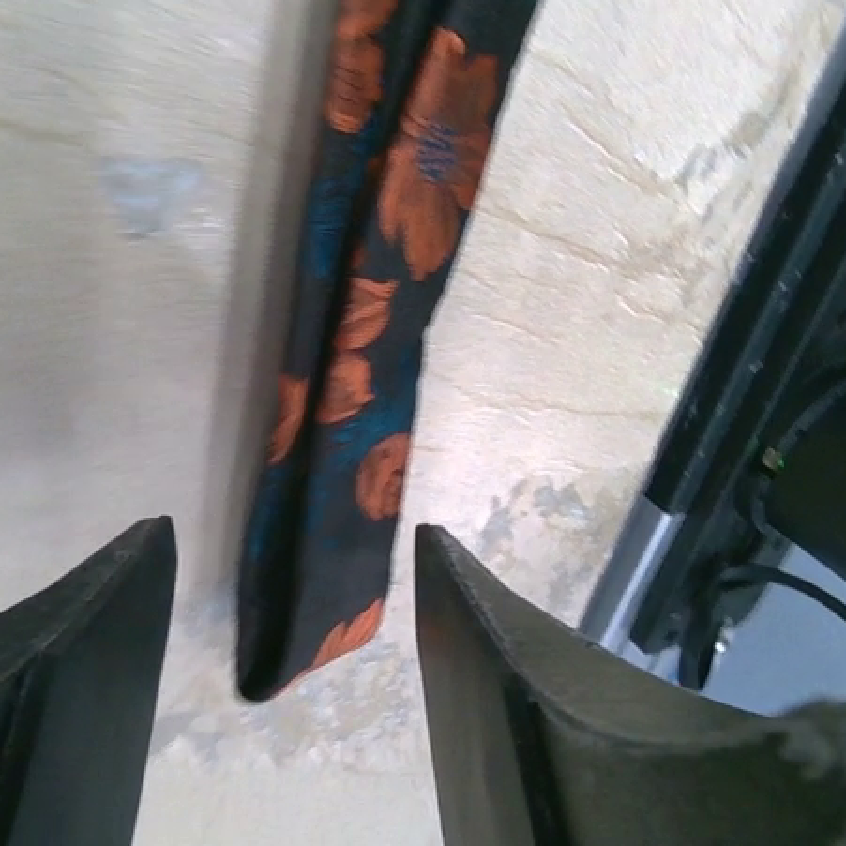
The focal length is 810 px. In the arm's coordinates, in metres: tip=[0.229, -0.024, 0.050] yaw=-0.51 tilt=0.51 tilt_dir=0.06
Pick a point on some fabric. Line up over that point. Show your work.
Fabric: at (436, 6)
Spot straight below the gripper: (209, 403)
Gap right in the image ≈ 0.047 m
Gap up in the image ≈ 0.082 m
Image right, in the arm's axes = (cos(yaw), sin(yaw)) = (cos(-0.51), sin(-0.51)) = (0.873, -0.488)
Image up, in the arm's axes = (-sin(yaw), cos(yaw)) = (0.488, 0.873)
Move = gap right × image right + gap up × image up = 0.047 × (0.873, -0.488) + 0.082 × (0.488, 0.873) = (0.081, 0.049) m
Target = tip + move = (0.229, -0.024) + (0.081, 0.049) = (0.310, 0.025) m
Length of the move = √(0.081² + 0.049²) = 0.095 m
Lined up before the move (within 0.02 m)? 0.095 ≥ 0.02, so no
